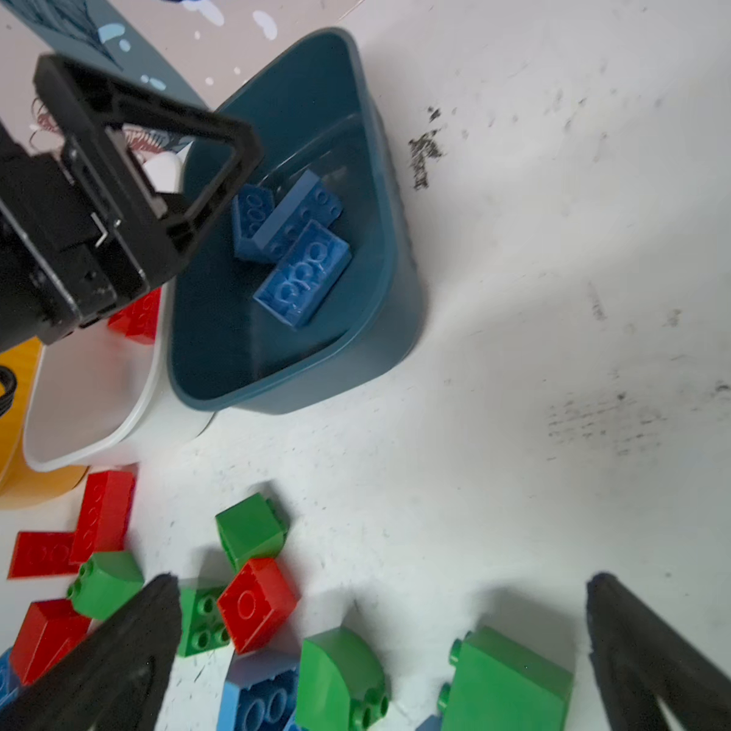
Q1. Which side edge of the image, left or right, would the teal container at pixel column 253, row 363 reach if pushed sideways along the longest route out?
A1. right

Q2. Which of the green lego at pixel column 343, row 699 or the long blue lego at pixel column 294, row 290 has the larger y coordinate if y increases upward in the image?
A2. the long blue lego

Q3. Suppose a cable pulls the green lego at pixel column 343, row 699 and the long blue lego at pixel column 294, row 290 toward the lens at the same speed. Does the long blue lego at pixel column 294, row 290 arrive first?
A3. no

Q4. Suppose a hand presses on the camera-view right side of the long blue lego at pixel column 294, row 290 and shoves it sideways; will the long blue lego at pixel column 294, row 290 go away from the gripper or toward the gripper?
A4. away from the gripper

